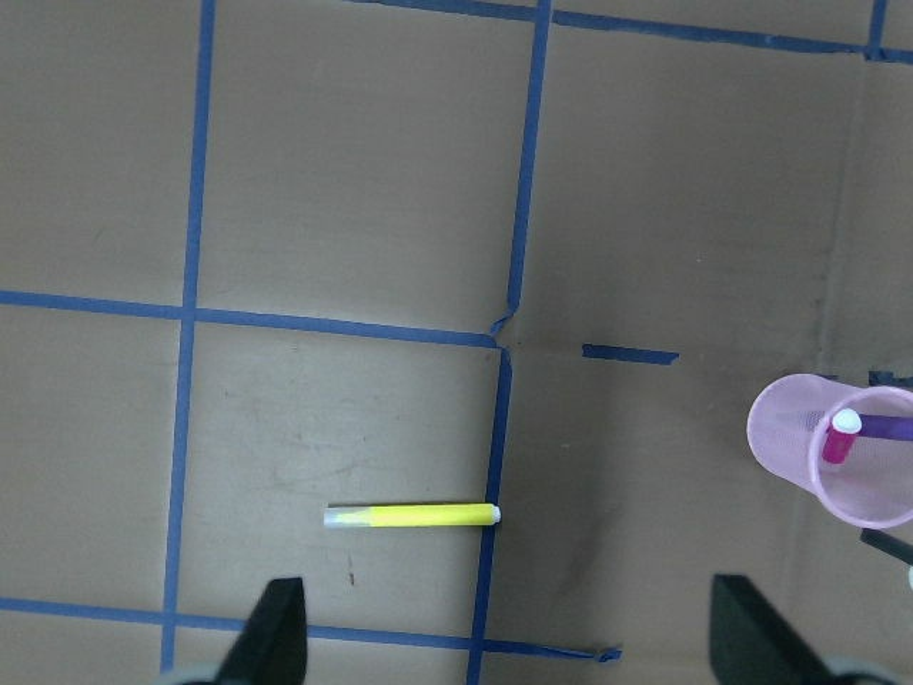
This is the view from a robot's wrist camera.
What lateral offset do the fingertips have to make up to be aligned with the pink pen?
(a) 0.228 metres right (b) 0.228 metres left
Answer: (a)
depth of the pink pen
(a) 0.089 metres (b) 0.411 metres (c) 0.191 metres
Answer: (b)
